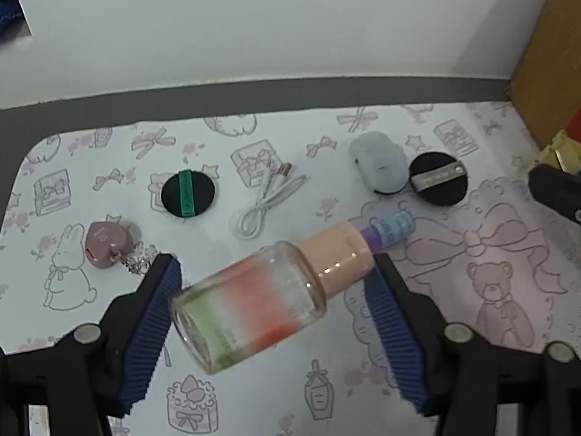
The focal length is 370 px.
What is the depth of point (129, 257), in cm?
25.4
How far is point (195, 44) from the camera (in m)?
0.336
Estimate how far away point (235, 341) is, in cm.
8.7
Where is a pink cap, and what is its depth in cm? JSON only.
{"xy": [340, 255], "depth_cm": 10.2}
